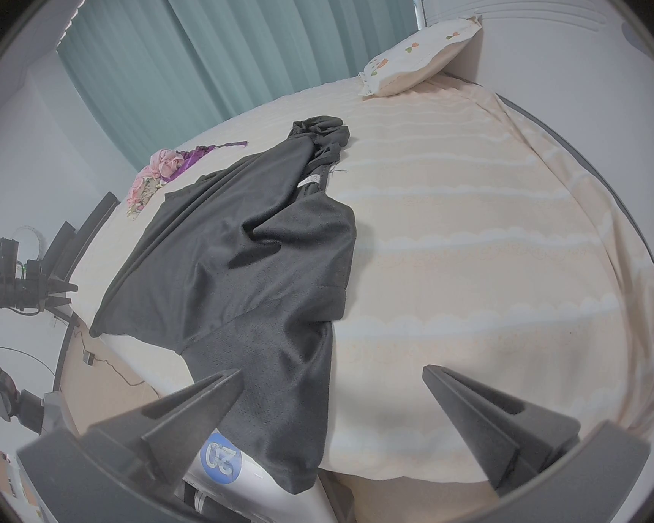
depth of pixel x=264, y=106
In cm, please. Approx. 95.9 cm
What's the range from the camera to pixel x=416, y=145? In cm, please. Approx. 26.8 cm
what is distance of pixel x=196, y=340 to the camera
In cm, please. Approx. 15.7 cm
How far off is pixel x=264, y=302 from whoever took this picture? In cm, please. Approx. 15.8 cm
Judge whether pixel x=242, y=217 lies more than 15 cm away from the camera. Yes
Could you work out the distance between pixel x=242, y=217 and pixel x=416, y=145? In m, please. Approx. 0.281 m
